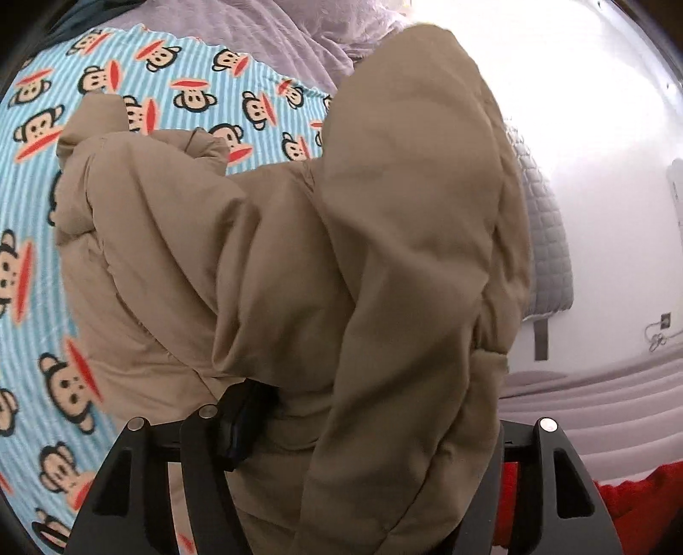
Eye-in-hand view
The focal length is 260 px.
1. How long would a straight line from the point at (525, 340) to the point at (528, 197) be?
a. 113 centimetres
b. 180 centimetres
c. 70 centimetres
c
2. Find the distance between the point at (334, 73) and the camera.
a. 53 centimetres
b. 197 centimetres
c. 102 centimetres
a
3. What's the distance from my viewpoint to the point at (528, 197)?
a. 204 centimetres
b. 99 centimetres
b
